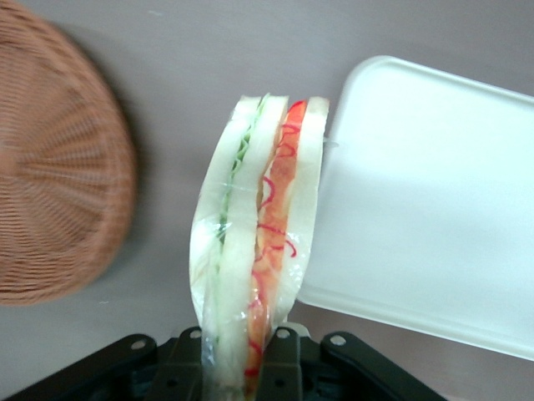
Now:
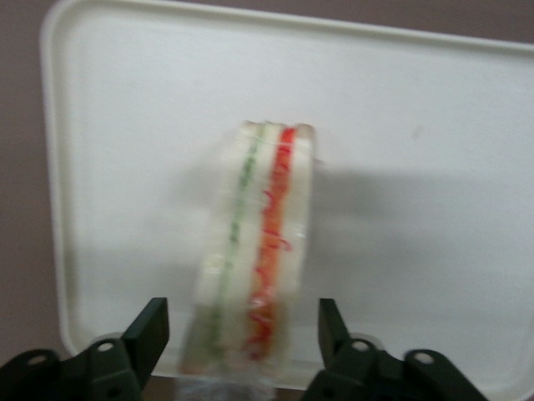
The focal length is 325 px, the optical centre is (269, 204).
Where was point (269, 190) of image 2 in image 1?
moved
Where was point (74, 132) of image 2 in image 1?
[341, 140]
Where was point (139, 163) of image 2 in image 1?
[377, 167]
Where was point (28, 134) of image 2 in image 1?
hidden
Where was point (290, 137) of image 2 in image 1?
moved
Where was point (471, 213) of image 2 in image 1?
out of view
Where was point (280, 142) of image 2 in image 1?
moved
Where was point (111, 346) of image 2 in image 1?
on the gripper
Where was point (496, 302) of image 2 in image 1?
out of view
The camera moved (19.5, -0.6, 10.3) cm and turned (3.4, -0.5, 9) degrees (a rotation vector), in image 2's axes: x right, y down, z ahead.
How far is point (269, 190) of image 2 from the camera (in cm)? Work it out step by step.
Match in image 1: it moved, so can't triangulate
Estimated depth ~ 18.0 cm
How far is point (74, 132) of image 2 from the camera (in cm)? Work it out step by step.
Match in image 1: (341, 140)
Lens distortion: small
With the camera's turn undone = (341, 140) rotated by (-3.4, 0.5, -9) degrees = (334, 149)
Disparity in x = 334 - 74 = 260 px
Pixels from centre = 334 - 269 = 65 px
Depth = (focal length * move right - pixels from centre * move ahead) / disparity = (325 * 19.5 - 65 * 10.3) / 260 = (6337.5 - 669.5) / 260 = 5668 / 260 = 21.8 cm
